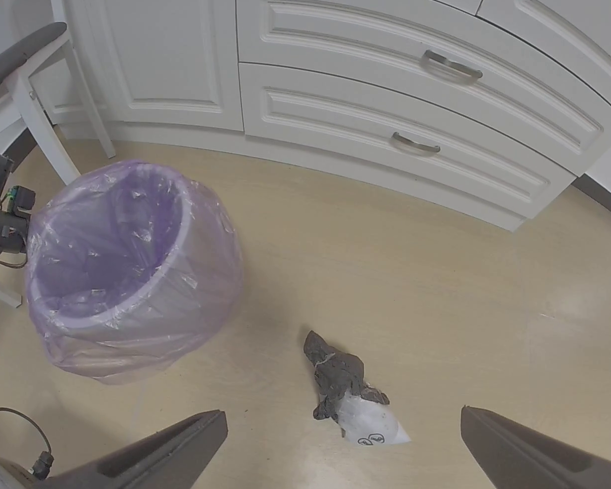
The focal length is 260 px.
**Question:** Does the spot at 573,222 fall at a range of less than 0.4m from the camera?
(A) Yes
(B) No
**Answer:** B

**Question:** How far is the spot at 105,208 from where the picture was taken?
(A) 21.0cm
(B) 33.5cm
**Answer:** B

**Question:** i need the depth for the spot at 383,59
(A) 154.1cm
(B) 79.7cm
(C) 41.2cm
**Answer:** C

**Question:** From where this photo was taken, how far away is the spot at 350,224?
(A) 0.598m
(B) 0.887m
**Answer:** A

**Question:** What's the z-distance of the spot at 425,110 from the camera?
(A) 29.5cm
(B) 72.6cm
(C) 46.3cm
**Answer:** C

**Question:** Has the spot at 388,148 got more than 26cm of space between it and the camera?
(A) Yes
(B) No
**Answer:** A

